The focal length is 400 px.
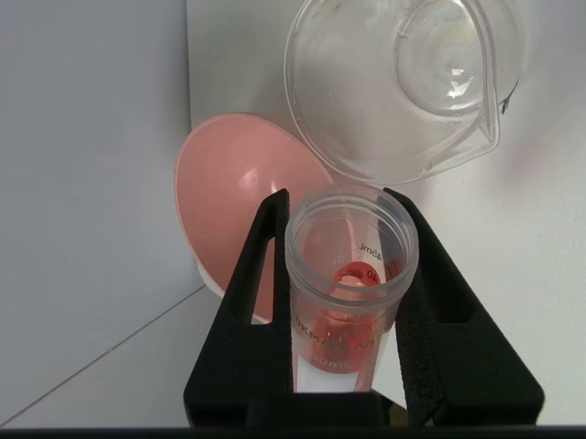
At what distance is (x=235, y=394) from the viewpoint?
0.07m

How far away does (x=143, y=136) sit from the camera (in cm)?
32.8

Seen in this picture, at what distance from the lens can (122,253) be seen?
1.160 ft

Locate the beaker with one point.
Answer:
[398, 85]

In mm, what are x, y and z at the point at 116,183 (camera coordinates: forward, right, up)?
(322, -143, 29)

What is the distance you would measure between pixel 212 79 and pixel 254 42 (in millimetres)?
55

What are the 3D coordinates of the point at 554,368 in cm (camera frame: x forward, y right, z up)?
(26.2, 17.8, -10.2)

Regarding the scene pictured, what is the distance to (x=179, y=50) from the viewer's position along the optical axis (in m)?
0.33

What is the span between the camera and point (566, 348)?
0.25m

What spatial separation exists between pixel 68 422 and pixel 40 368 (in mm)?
84

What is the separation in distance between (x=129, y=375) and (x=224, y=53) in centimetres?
33.6

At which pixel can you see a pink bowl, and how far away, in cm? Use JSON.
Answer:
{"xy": [228, 182], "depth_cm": 31.0}

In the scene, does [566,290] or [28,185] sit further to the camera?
[28,185]

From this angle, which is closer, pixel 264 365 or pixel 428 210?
pixel 264 365

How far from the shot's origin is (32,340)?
1.018 ft

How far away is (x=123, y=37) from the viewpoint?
11.08 inches

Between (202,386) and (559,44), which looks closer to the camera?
(202,386)

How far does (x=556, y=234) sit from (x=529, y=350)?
0.09 meters

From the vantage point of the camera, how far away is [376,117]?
0.838ft
